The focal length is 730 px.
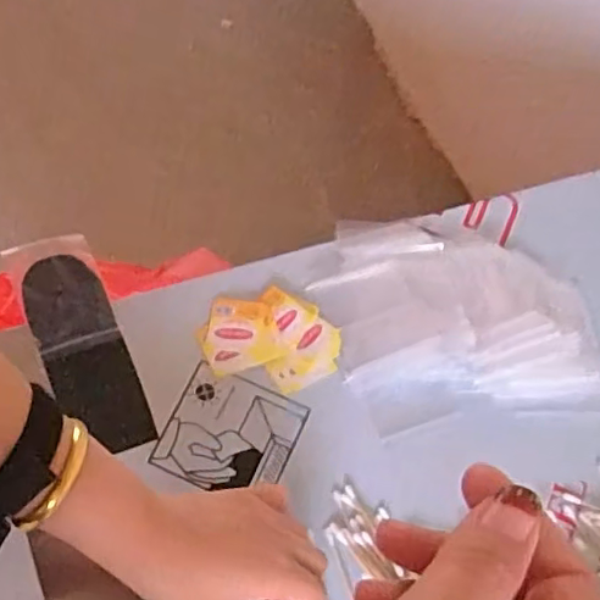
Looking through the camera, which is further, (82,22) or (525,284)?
(82,22)

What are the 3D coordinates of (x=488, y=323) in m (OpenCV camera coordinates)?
(0.138, 0.023, 0.596)

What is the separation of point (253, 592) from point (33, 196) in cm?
90.2

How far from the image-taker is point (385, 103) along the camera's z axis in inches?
54.85

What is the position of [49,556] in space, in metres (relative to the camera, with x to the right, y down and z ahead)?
(-0.171, 0.174, 0.463)

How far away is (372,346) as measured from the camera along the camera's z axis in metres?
0.575

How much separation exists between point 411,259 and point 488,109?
894 mm

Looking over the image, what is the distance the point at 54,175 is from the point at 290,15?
59.3cm

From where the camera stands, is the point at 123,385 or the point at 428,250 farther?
the point at 428,250

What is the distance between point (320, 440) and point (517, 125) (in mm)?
974

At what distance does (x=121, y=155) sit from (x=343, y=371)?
789mm

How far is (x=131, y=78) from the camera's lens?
1.372m

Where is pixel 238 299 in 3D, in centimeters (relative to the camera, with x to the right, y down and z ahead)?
(-4.9, 0.2, 57.5)

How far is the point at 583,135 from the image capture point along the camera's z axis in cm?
128.1

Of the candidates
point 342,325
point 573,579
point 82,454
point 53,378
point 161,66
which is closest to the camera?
point 573,579

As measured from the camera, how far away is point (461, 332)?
0.590 m

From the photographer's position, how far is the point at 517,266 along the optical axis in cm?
63.6

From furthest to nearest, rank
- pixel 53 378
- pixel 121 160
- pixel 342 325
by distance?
pixel 121 160 → pixel 342 325 → pixel 53 378

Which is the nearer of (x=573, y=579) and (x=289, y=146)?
(x=573, y=579)

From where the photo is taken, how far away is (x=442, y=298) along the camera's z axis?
1.979ft

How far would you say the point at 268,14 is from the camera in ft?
4.982

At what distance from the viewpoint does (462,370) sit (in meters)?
0.575

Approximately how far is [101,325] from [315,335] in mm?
162
